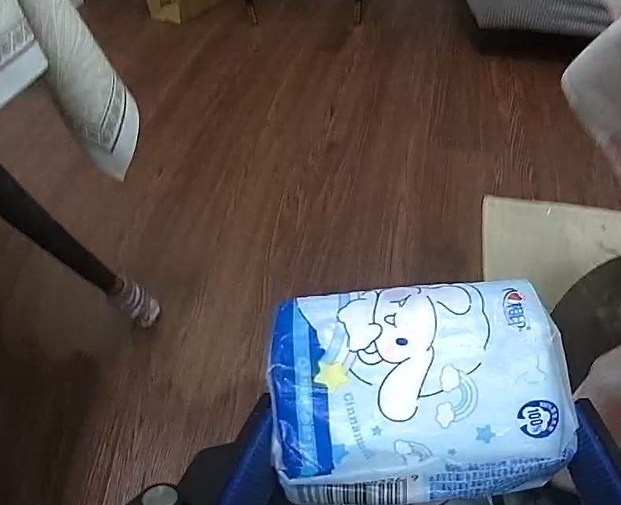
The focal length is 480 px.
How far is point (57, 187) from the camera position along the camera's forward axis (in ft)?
3.14

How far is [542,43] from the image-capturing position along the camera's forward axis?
40.99 inches

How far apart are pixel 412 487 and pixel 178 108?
1.08m

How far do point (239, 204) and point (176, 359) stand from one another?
11.46 inches

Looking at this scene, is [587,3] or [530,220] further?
[587,3]

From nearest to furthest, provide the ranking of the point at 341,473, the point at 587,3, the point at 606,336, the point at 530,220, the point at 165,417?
the point at 341,473
the point at 606,336
the point at 165,417
the point at 530,220
the point at 587,3

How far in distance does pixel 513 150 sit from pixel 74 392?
2.797 ft

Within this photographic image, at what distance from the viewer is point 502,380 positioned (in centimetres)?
10.7

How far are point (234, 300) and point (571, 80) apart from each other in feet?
1.91

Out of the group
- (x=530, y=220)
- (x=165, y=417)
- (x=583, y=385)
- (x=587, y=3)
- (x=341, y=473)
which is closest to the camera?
(x=341, y=473)

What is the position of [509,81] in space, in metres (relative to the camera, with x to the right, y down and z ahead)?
(0.420, -0.385, 0.950)

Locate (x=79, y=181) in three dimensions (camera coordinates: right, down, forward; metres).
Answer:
(-0.508, -0.154, 0.953)

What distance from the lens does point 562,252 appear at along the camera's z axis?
668mm

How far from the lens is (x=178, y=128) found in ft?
3.27

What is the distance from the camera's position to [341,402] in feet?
0.36

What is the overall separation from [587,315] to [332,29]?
1010 millimetres

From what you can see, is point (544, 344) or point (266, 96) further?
point (266, 96)

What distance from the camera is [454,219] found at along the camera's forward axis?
29.08 inches

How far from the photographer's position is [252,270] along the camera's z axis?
73.8cm

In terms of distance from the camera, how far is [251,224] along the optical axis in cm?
79.4

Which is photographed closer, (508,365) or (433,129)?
(508,365)

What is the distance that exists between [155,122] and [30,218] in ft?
1.95

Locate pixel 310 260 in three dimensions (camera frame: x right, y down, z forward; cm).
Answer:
(0.0, 1.2, 73.2)
